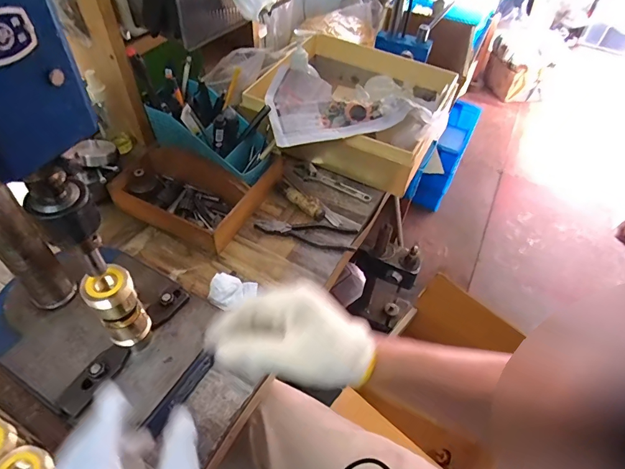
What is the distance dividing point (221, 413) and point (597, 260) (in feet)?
5.611

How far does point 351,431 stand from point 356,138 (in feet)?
1.406

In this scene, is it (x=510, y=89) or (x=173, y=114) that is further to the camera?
(x=510, y=89)

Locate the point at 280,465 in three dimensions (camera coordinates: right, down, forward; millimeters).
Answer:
(-43, 313, 542)

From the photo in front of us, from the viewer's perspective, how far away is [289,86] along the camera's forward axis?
675mm

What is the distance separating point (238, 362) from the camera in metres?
0.333

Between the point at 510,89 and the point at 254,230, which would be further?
the point at 510,89

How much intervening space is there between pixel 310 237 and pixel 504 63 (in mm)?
2027

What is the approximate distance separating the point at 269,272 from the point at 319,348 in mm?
229

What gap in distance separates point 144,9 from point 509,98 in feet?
6.936

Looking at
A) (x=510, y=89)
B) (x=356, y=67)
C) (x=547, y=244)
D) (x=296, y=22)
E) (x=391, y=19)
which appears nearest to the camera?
(x=356, y=67)

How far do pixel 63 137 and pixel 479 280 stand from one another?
1549mm

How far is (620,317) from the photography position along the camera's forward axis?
1478 millimetres

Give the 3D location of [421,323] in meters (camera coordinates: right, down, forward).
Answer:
(0.247, 0.202, 0.905)

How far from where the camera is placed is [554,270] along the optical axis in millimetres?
1554

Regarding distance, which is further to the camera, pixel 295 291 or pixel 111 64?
pixel 111 64

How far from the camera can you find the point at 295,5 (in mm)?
1397

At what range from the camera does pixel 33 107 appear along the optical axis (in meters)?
0.206

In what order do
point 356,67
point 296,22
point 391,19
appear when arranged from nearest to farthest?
point 356,67, point 391,19, point 296,22

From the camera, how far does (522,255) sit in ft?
5.165

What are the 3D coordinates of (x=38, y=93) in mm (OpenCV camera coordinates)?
(-141, -73, 206)

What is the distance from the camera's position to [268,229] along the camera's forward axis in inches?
23.96

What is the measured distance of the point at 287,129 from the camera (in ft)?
1.989
